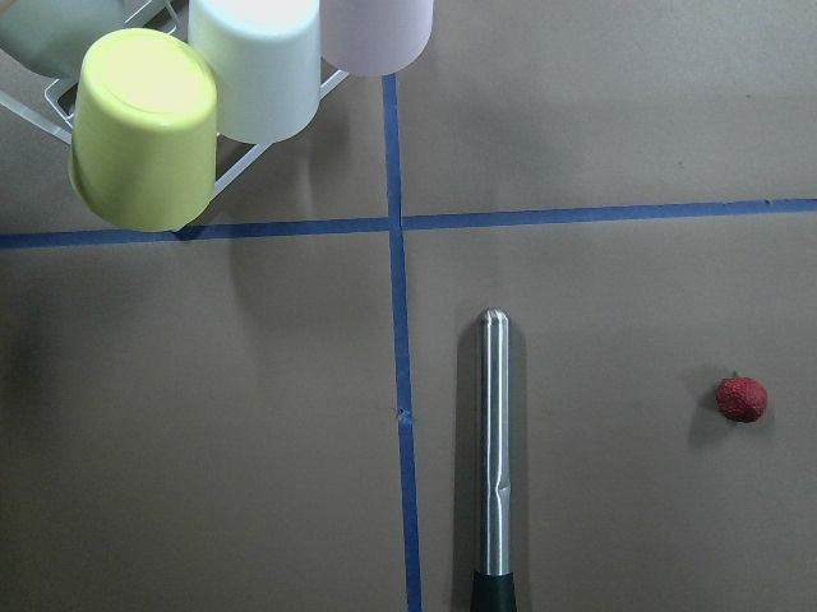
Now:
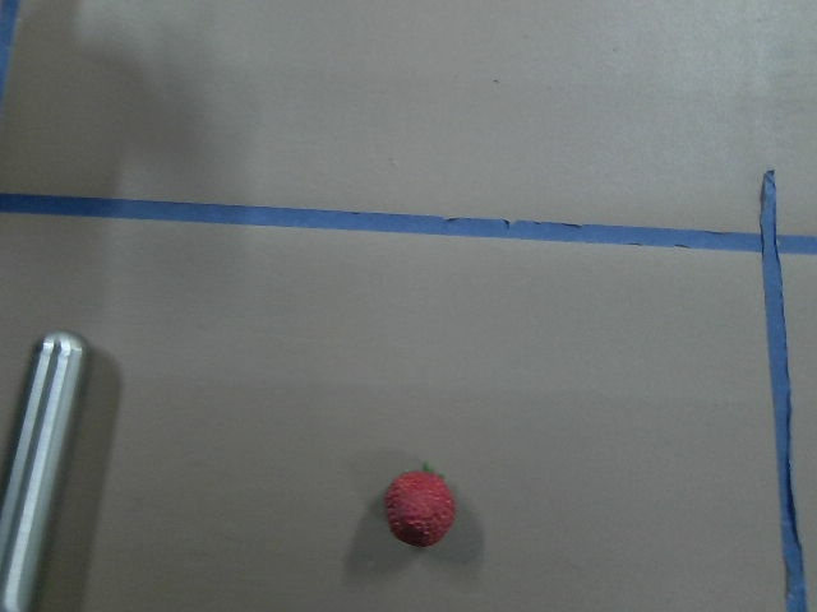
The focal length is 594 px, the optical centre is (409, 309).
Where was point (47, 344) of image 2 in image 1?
[489, 317]
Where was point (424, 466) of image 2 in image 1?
[734, 374]
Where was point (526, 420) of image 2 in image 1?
[793, 336]
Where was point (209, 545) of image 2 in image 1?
[600, 435]
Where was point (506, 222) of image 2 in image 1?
[766, 201]
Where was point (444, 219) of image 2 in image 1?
[723, 203]
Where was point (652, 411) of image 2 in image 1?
out of view
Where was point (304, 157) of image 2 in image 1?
[620, 168]
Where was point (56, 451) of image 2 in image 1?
[506, 385]
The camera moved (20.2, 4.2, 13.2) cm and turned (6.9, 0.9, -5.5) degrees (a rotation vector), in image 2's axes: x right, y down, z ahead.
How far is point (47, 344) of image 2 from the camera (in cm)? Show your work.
In image 1: (489, 317)
Lens distortion: small
With the camera's turn undone = (489, 317) rotated by (-6.9, -0.9, 5.5) degrees = (476, 396)
Disparity in x = 476 - 47 = 429 px
Pixels from centre = 476 - 409 = 67 px
Depth = (focal length * move right - pixels from centre * move ahead) / disparity = (594 * 20.2 - 67 * 13.2) / 429 = (11998.8 - 884.4) / 429 = 11114.4 / 429 = 25.9 cm
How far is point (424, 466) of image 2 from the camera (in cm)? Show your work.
In image 1: (734, 374)
Lens distortion: small
With the camera's turn undone = (734, 374) rotated by (-6.9, -0.9, 5.5) degrees = (718, 478)
Disparity in x = 718 - 424 = 294 px
Pixels from centre = 718 - 409 = 309 px
Depth = (focal length * move right - pixels from centre * move ahead) / disparity = (594 * 20.2 - 309 * 13.2) / 294 = (11998.8 - 4078.8) / 294 = 7920 / 294 = 26.9 cm
